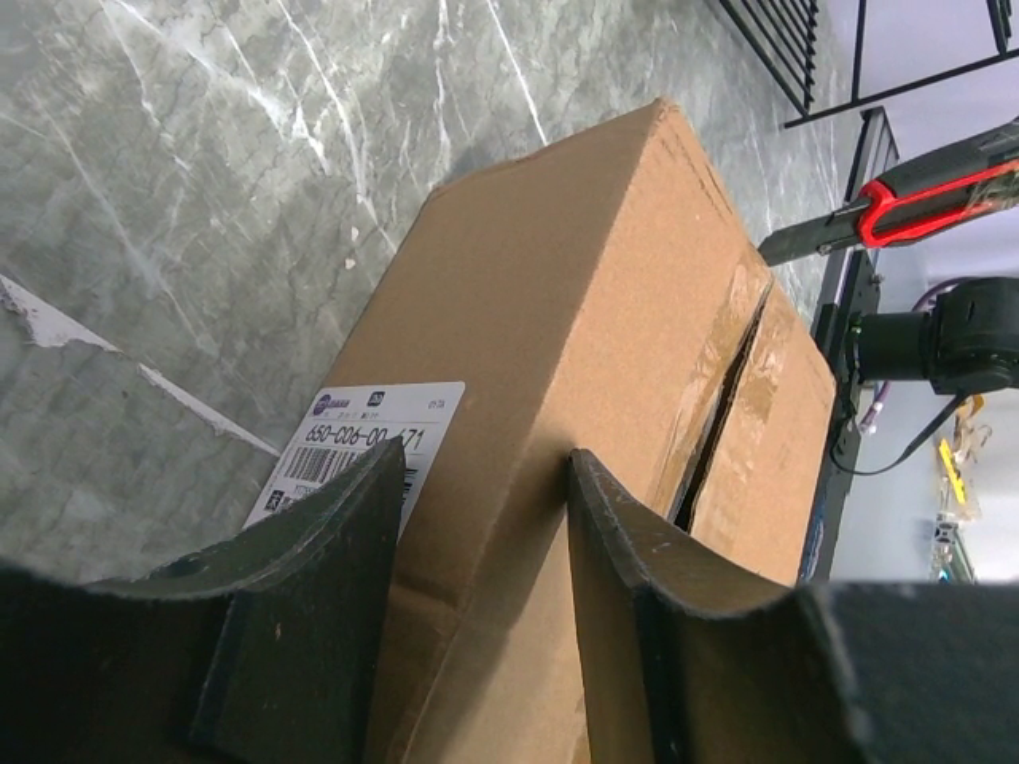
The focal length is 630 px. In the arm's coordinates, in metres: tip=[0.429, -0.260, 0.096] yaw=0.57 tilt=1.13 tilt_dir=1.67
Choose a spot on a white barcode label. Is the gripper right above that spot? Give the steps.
White barcode label: at (347, 420)
Going straight down, the gripper lands at: (482, 460)
Gap right in the image ~ -0.005 m
Gap up in the image ~ 0.009 m
Image right, in the arm's axes = (cos(yaw), sin(yaw)) = (cos(0.57), sin(0.57)) = (0.842, 0.540)
Image up, in the arm's axes = (-sin(yaw), cos(yaw)) = (-0.540, 0.842)
Move = gap right * image right + gap up * image up = -0.005 * (0.842, 0.540) + 0.009 * (-0.540, 0.842) = (-0.009, 0.005) m
Target = tip + move = (0.429, -0.260) + (-0.009, 0.005) = (0.420, -0.255) m
Length of the move = sqrt((-0.009)**2 + 0.005**2) = 0.010 m
Lined up (within 0.02 m)? 0.010 < 0.02, so yes
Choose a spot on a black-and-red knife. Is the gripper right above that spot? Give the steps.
Black-and-red knife: at (964, 182)
Going straight down, the gripper lands at: (482, 460)
Gap right in the image ~ 0.166 m
Gap up in the image ~ 0.096 m
Image right, in the arm's axes = (cos(yaw), sin(yaw)) = (cos(0.57), sin(0.57)) = (0.842, 0.540)
Image up, in the arm's axes = (-sin(yaw), cos(yaw)) = (-0.540, 0.842)
Move = gap right * image right + gap up * image up = 0.166 * (0.842, 0.540) + 0.096 * (-0.540, 0.842) = (0.088, 0.170) m
Target = tip + move = (0.429, -0.260) + (0.088, 0.170) = (0.517, -0.090) m
Length of the move = sqrt(0.088**2 + 0.170**2) = 0.191 m
Lined up (within 0.02 m)? 0.191 >= 0.02, so no
